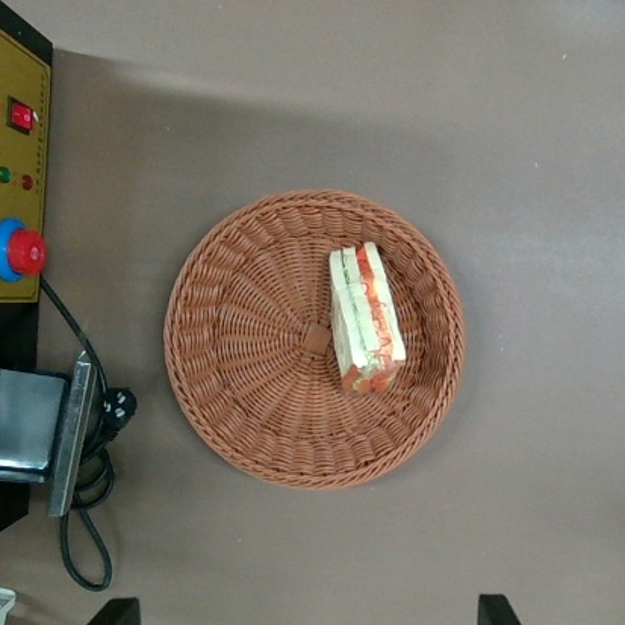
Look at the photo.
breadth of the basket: 11.5 in
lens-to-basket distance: 24.1 in
